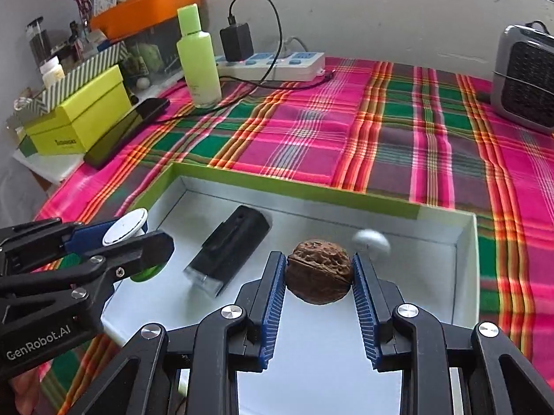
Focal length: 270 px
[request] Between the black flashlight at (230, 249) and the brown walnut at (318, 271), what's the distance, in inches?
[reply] 3
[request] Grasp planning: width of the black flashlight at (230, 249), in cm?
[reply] 3
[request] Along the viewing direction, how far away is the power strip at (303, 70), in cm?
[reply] 38
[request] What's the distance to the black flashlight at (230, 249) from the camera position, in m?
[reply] 0.17
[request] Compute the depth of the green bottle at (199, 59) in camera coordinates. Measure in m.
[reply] 0.32
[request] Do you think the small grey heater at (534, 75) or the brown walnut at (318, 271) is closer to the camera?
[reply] brown walnut
